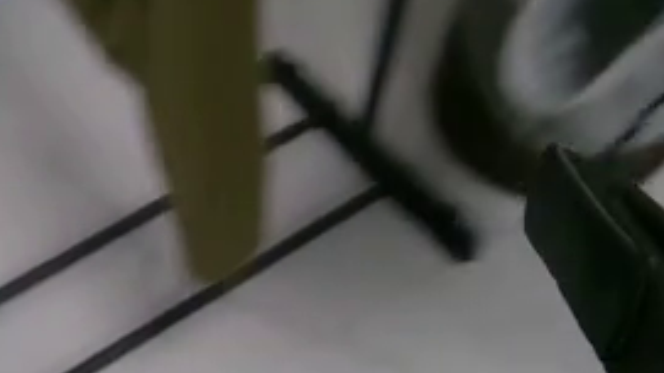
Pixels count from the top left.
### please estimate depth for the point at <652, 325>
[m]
Roughly 0.19 meters

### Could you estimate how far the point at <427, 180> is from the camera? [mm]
Roughly 1101 millimeters

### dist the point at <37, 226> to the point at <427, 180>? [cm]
Roughly 52 centimeters

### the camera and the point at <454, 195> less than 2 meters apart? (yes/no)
Yes

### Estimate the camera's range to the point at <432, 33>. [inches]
Roughly 50 inches

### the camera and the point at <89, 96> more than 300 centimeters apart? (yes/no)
No

